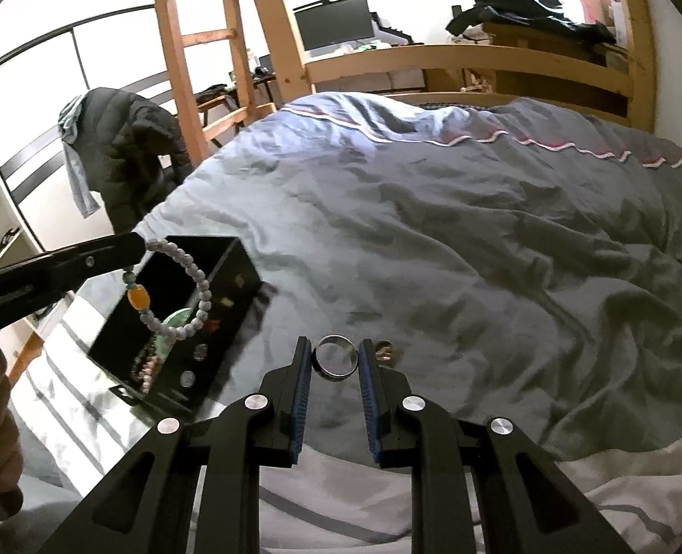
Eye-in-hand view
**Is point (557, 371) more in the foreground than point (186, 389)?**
yes

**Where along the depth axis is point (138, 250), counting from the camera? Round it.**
I'd estimate 13 cm.

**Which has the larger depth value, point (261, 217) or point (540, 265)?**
Probably point (261, 217).

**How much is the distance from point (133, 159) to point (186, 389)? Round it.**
Roughly 130 cm.

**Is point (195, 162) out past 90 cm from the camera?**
no

